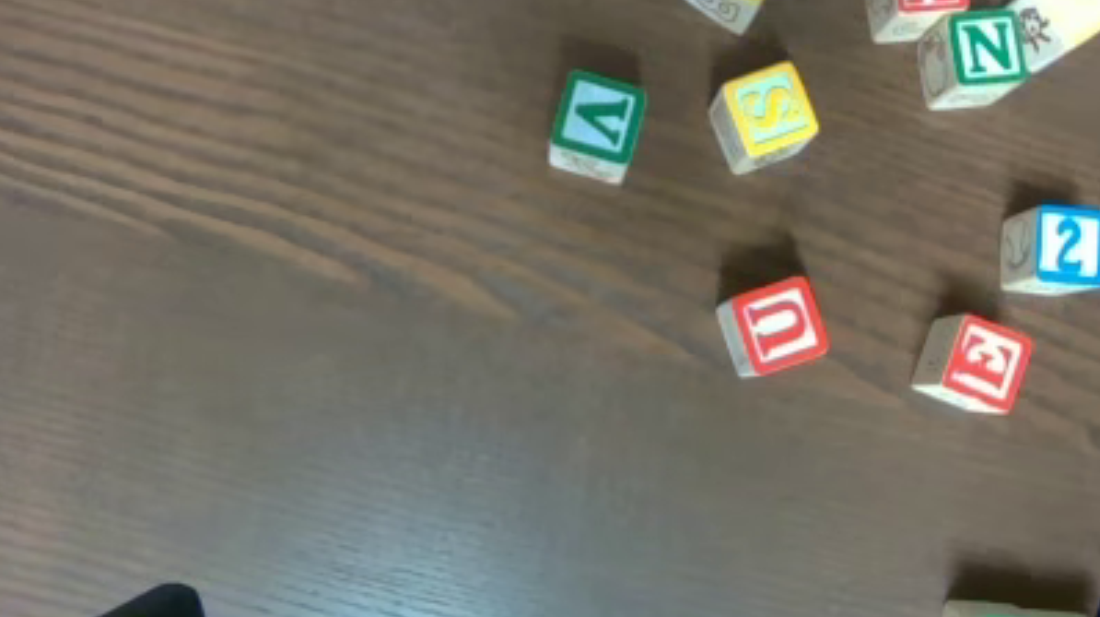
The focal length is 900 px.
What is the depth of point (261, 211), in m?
0.346
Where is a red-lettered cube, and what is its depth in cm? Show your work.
Pixel: (772, 322)
Endpoints: (727, 345), (818, 313)
Apparent span = √((818 - 727)² + (345 - 313)²) = 96 px
Physical span ≈ 3.6 cm
Distance from the camera = focal length × physical span / apparent span = 900 × 3.6 / 96 = 33.8 cm
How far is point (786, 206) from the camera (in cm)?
36.7
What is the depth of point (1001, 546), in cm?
36.5
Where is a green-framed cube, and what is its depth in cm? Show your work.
Pixel: (598, 123)
Endpoints: (559, 116), (636, 138)
Apparent span = √((636 - 559)² + (138 - 116)²) = 80 px
Physical span ≈ 2.9 cm
Distance from the camera = focal length × physical span / apparent span = 900 × 2.9 / 80 = 32.6 cm
